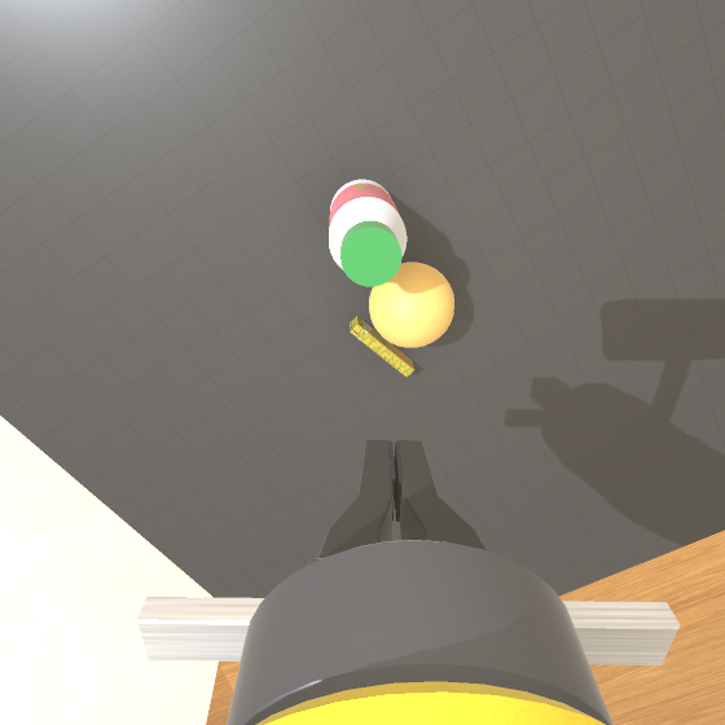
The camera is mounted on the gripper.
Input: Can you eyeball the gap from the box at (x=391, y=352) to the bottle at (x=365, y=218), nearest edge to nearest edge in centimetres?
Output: approx. 5.2 centimetres
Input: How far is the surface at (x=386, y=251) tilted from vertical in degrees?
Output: approx. 90°
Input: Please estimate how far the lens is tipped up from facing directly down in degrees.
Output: approx. 29°
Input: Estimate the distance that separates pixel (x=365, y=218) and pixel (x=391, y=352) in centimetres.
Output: approx. 13.2 centimetres
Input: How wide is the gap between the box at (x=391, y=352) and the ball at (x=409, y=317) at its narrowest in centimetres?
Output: approx. 1.1 centimetres
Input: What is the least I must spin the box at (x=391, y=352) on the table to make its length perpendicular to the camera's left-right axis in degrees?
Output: approx. 43°
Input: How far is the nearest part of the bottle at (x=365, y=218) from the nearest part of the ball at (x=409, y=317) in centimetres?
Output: approx. 1.3 centimetres
